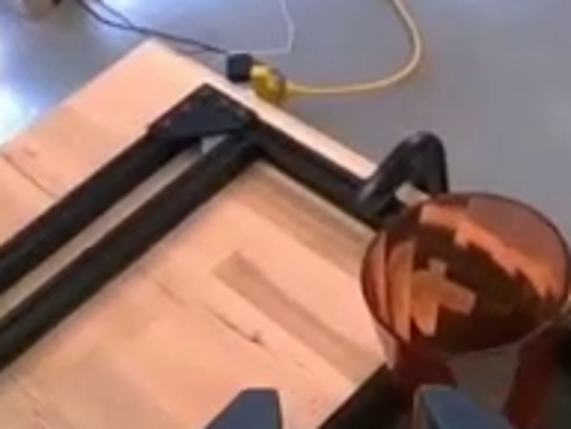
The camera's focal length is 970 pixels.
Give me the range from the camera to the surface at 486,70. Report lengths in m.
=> 2.080 m
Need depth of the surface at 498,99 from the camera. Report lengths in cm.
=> 200.7 cm
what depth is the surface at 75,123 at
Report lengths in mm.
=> 772 mm
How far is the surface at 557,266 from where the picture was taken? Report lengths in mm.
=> 417 mm
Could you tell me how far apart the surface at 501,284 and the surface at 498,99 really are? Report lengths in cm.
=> 161.6 cm
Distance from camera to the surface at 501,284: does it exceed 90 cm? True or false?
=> false
